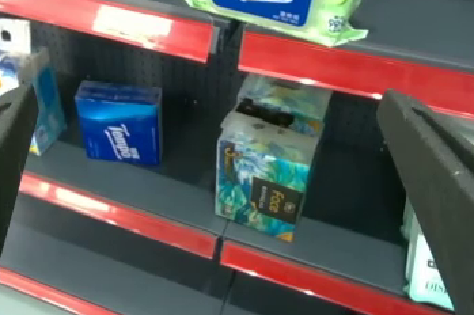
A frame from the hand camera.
Question: Would a 6.1 centimeters slot accommodate the small blue box near (118, 107) widthwise? Return a boolean.
Answer: false

Question: Planning a pinch grasp on the teal box near (264, 151): how wide is it (centimeters)? Digits only.
Answer: 13.3

